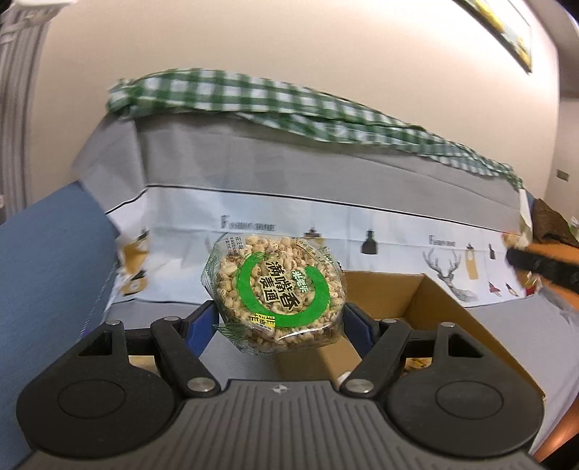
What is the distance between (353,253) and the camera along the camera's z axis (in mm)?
671

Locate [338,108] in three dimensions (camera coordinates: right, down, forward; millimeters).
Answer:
(147, -343, 625)

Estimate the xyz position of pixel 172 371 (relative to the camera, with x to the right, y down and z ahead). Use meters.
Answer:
(-0.030, 0.035, 0.063)

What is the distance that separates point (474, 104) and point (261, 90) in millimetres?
994

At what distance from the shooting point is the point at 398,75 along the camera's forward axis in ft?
2.470

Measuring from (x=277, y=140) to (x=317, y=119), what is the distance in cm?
11.4

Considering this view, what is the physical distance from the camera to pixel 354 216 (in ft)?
2.219

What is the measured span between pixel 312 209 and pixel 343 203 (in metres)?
0.088

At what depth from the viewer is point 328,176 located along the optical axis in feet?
2.108

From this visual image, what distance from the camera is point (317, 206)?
64.6cm

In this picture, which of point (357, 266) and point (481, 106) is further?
point (481, 106)

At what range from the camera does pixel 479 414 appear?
0.039 metres

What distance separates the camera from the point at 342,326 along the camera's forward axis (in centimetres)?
13.6

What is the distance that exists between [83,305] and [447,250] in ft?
3.113

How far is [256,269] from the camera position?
147 mm

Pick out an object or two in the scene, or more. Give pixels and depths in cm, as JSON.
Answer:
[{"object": "rumpled green-checked cloth", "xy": [274, 97], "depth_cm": 56.6}]

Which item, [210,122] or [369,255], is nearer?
[210,122]
